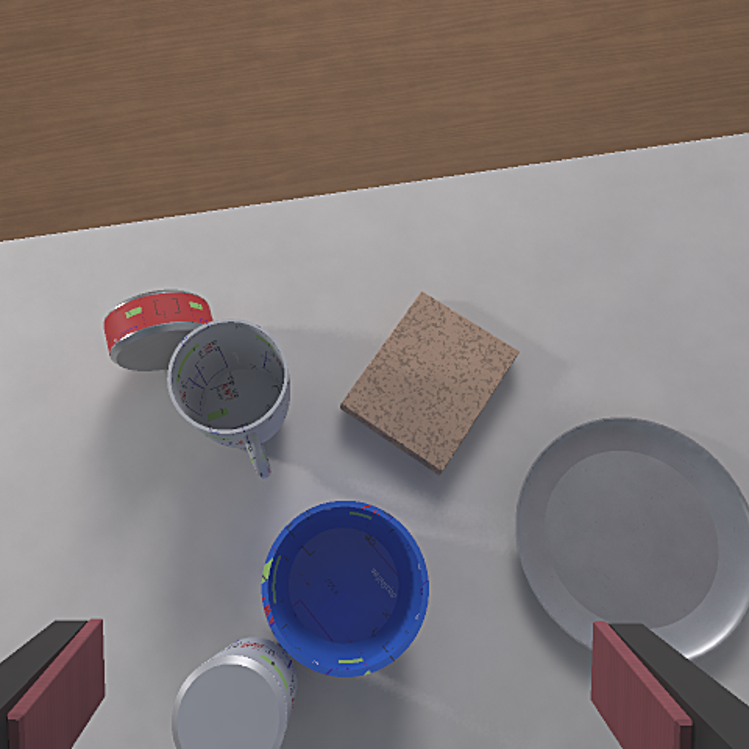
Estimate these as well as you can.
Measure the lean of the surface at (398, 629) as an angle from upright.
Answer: 9 degrees
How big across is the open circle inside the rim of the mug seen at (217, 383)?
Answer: 8.1 centimetres
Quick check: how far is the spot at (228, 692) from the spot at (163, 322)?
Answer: 25.6 centimetres
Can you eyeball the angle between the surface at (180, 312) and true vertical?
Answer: 57 degrees
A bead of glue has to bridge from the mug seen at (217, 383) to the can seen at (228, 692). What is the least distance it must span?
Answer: 11.4 centimetres
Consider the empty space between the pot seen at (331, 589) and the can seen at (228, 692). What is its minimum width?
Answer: 0.9 centimetres
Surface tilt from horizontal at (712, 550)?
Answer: 1 degree
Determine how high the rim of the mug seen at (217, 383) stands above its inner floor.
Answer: 8.9 centimetres
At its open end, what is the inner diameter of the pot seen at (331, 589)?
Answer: 10.5 centimetres
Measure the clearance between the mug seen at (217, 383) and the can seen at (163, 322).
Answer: 1.1 centimetres
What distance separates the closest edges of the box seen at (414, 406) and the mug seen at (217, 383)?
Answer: 4.3 centimetres
